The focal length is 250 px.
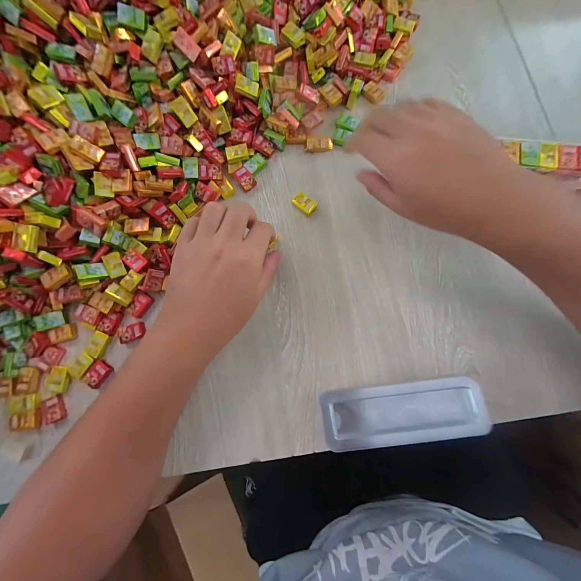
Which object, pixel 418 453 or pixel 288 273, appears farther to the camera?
pixel 418 453

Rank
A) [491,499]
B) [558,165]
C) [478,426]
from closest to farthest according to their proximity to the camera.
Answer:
[478,426] < [558,165] < [491,499]

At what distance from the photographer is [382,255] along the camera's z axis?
0.932ft

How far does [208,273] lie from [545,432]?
55.4 cm

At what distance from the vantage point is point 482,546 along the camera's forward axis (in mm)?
230

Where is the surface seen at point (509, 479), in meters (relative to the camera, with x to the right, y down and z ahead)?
(0.351, 0.304, 0.405)

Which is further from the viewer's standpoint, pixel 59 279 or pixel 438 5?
pixel 438 5

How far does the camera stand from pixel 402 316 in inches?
10.63

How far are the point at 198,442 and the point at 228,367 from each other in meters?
0.079

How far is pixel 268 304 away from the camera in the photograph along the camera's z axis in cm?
28.2

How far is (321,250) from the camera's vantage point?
288 mm

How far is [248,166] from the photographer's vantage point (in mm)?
304

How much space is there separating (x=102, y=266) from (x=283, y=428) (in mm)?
258

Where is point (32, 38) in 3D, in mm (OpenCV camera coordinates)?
(-269, -263, 263)

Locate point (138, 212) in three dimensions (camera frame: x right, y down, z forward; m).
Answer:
(-0.173, -0.089, 0.288)

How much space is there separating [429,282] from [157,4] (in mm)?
414

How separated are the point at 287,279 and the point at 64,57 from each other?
0.327 metres

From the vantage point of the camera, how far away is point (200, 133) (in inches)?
11.63

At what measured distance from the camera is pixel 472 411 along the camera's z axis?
0.217m

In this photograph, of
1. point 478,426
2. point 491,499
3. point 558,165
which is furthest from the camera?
point 491,499

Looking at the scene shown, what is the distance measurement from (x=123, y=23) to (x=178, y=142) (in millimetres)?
120

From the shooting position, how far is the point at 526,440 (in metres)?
0.401

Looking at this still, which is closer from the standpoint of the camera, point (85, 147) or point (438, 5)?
point (85, 147)
